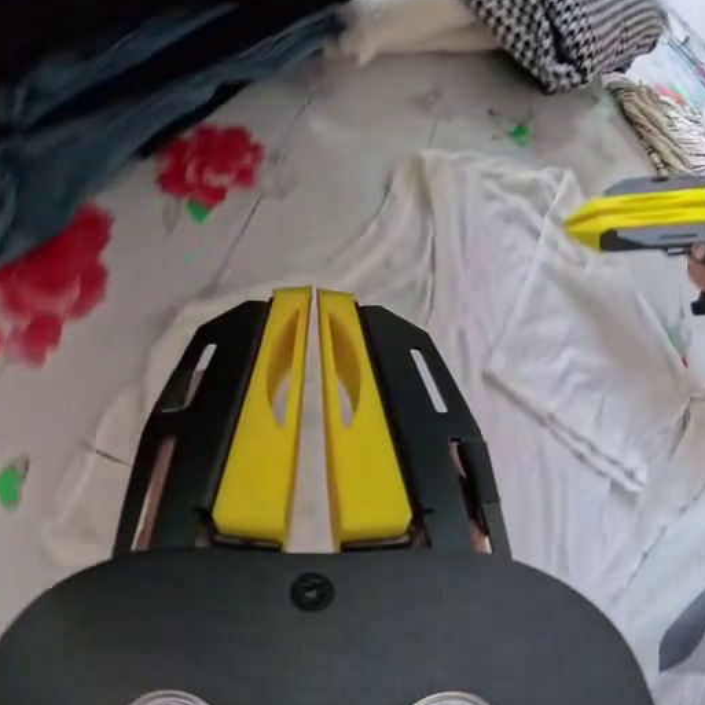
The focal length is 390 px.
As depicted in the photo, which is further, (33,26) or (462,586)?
(33,26)

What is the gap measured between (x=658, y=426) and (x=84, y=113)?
49.7 cm

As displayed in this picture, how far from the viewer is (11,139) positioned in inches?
5.51

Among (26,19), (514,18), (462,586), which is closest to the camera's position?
(462,586)

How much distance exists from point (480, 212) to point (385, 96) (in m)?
0.137

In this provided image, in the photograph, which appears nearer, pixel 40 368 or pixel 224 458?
pixel 224 458

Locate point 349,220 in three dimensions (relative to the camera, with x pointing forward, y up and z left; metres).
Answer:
(0.258, 0.091, 0.001)

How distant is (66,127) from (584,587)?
482mm

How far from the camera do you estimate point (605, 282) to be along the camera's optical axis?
0.993 ft

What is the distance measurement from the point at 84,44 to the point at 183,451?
0.623ft

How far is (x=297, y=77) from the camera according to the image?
277 mm

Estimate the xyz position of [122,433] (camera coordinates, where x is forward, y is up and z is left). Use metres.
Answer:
(0.191, -0.048, 0.125)

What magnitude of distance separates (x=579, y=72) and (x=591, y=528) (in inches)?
14.69

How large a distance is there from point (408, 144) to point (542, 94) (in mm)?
238

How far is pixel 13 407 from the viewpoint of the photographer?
17.7cm

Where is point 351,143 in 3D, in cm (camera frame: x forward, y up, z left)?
(27.5, 16.2, -0.1)

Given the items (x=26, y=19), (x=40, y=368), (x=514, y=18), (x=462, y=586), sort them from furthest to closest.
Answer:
1. (x=514, y=18)
2. (x=40, y=368)
3. (x=26, y=19)
4. (x=462, y=586)

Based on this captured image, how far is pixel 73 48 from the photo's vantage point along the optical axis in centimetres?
11.3

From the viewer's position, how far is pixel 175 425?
77 millimetres

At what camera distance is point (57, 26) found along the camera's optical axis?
3.67 inches

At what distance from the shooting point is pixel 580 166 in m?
0.347

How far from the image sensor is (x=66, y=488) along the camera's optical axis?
0.578 ft
